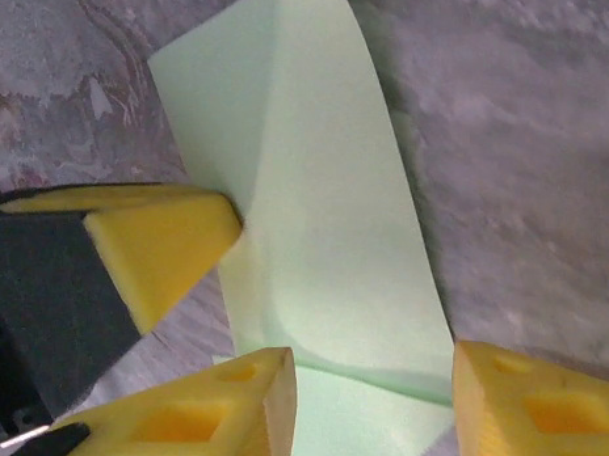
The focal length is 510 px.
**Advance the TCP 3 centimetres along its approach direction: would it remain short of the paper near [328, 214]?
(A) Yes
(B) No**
A

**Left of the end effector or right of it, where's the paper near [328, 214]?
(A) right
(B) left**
B

